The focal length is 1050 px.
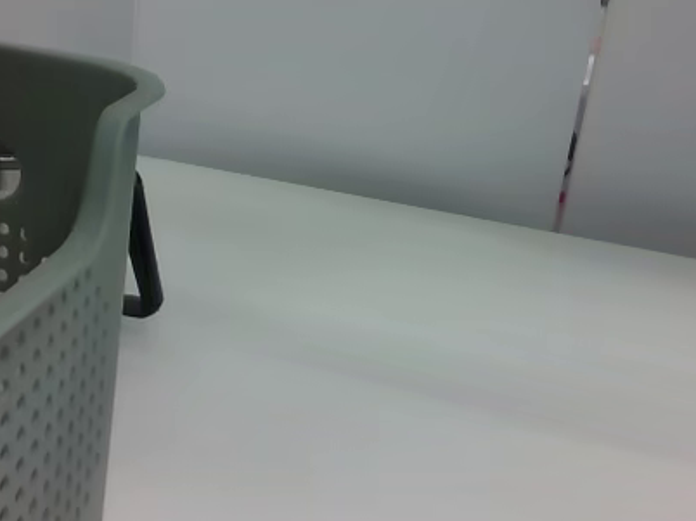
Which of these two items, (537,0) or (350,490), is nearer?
(350,490)

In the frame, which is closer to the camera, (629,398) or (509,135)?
(629,398)

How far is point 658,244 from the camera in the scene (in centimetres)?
90.9

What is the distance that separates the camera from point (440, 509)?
1.586 ft

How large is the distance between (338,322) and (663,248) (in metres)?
0.378

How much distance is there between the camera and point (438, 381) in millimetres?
593

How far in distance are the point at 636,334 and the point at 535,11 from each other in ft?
0.996

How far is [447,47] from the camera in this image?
2.888 ft

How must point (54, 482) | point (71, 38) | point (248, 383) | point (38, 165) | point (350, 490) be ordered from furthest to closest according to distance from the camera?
point (71, 38) → point (248, 383) → point (350, 490) → point (38, 165) → point (54, 482)

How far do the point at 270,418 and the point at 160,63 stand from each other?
477mm

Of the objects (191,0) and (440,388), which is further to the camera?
(191,0)

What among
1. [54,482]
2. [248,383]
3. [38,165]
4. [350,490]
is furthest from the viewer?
[248,383]

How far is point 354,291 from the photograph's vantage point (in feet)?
2.267

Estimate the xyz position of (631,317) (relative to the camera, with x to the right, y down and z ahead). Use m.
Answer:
(0.184, 0.037, 0.718)

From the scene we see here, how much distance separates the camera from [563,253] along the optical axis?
0.812 m

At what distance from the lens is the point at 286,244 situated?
0.754 metres

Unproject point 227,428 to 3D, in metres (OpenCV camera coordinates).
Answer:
(-0.059, 0.082, 0.517)

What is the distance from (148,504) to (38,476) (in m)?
0.138

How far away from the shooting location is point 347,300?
26.69 inches

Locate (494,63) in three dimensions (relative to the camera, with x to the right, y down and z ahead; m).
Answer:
(0.120, -0.163, 0.880)

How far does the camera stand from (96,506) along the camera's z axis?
39.7cm

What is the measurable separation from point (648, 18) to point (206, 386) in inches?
19.93

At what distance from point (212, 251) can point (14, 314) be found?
1.494 ft
